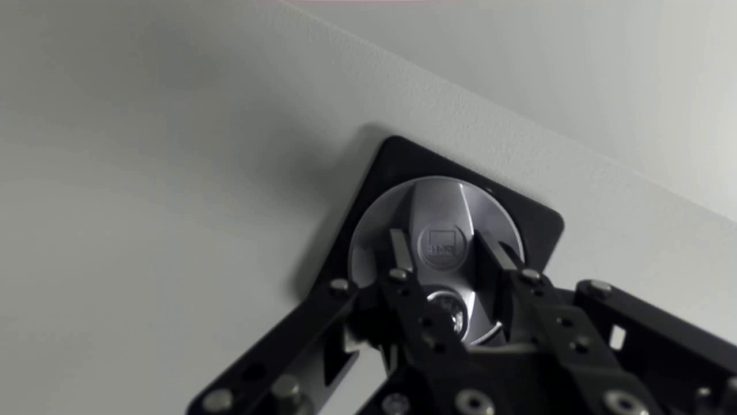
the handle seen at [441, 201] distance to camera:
17.3 centimetres
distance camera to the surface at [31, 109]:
21.9 centimetres
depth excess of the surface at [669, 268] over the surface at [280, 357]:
14.2 centimetres
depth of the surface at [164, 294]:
23.8 centimetres
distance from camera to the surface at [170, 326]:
24.2 centimetres
